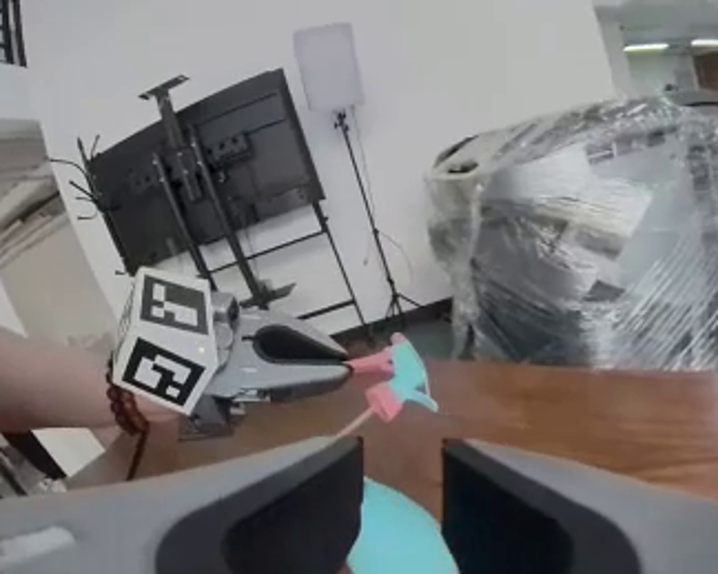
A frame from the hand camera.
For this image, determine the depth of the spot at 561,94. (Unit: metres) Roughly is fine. 1.6 m.
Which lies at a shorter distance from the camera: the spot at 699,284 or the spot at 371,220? The spot at 699,284.
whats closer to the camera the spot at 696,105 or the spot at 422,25 The spot at 696,105.
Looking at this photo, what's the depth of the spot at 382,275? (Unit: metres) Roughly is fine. 1.9 m.
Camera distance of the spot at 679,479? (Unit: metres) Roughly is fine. 0.2 m.
